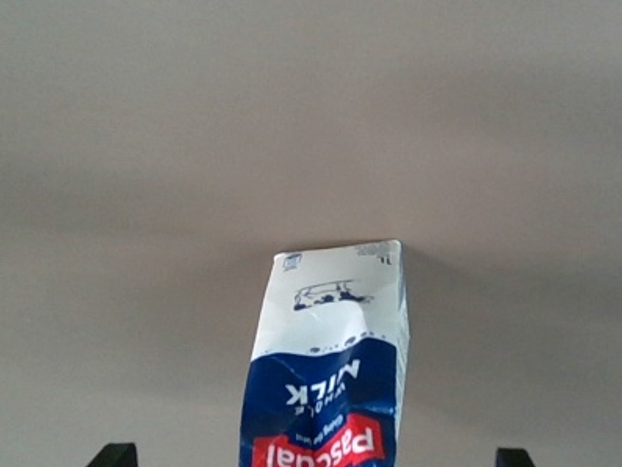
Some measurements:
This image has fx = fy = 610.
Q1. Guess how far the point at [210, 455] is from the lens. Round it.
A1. 0.43 metres

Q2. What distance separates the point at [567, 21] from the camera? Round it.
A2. 0.29 metres

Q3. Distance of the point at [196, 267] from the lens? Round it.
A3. 0.37 metres

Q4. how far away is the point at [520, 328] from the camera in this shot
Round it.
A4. 0.36 metres

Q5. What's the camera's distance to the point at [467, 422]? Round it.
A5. 0.40 metres

